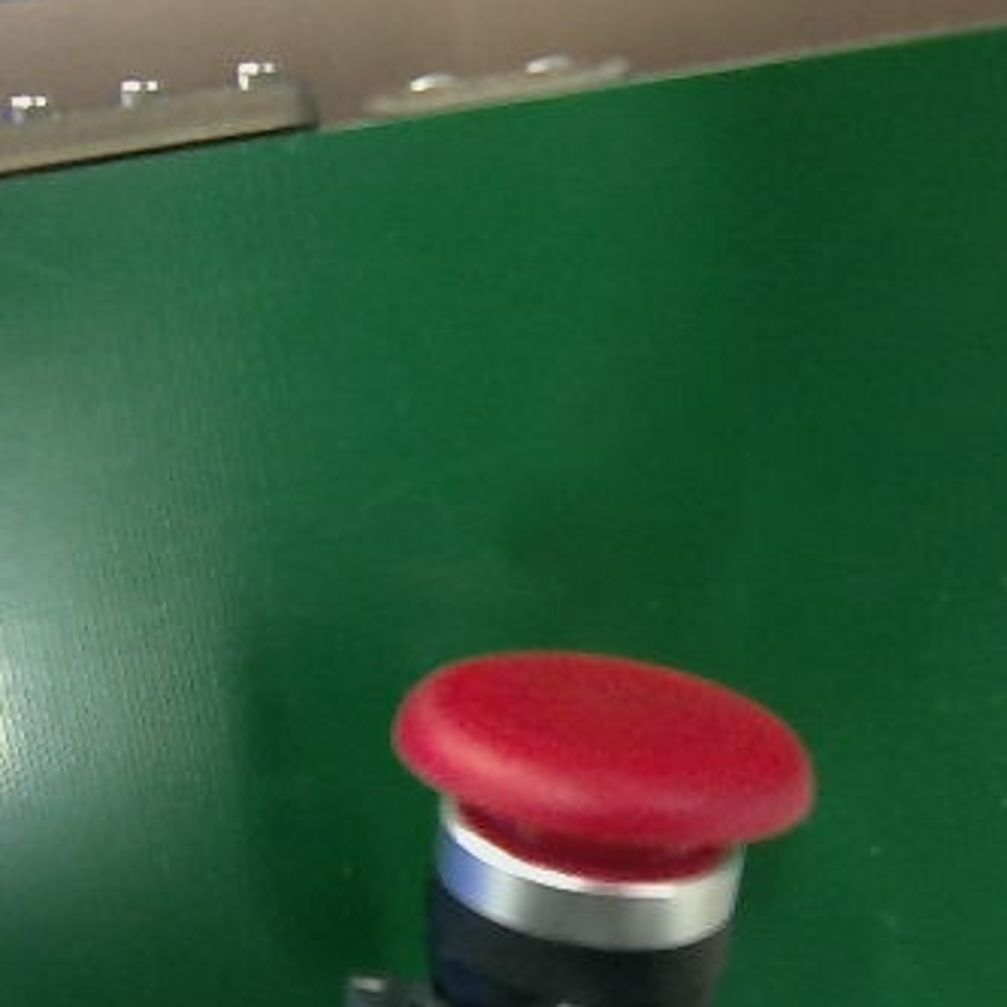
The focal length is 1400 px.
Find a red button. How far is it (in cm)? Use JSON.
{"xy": [597, 766], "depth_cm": 13.5}
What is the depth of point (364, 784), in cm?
17.8
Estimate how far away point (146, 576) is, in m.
0.17
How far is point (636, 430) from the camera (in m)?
0.17
